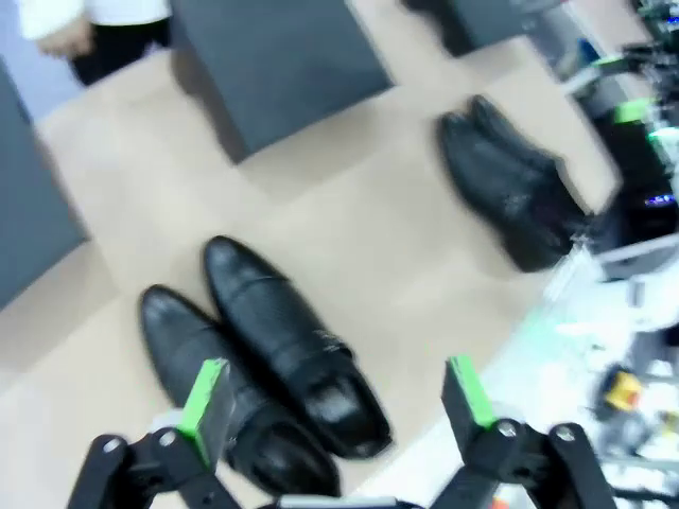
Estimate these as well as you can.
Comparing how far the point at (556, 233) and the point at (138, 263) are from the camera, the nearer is the point at (138, 263).
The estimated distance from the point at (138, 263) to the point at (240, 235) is 4.6 inches.
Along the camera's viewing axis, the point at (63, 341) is 12.6 inches out.
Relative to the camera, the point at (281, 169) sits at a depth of 17.5 inches.
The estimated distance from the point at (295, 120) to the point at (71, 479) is 18.1 inches.
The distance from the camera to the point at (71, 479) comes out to 11.3 inches.
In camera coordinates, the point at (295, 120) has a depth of 15.3 inches.
